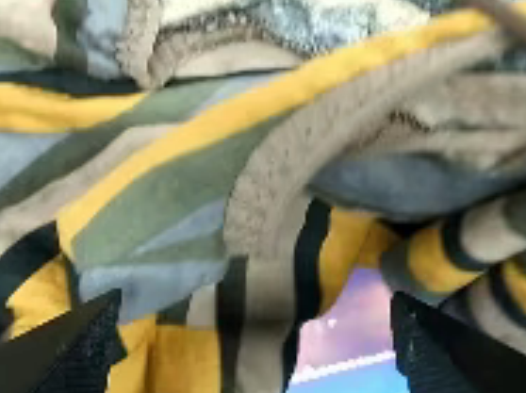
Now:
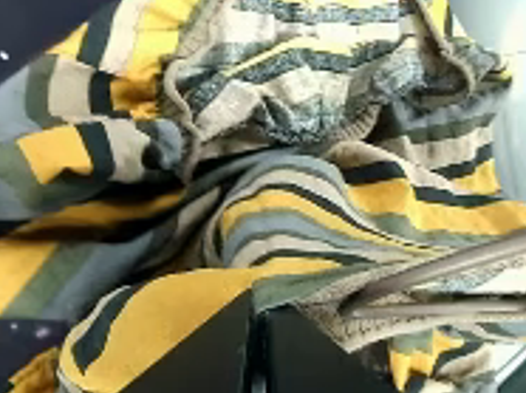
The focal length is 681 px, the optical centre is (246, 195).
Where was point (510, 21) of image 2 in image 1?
out of view
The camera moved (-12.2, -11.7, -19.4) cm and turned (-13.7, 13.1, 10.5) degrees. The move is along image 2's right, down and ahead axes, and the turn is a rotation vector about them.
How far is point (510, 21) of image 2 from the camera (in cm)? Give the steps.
Match in image 1: out of view, so can't triangulate
Depth ~ 35.9 cm
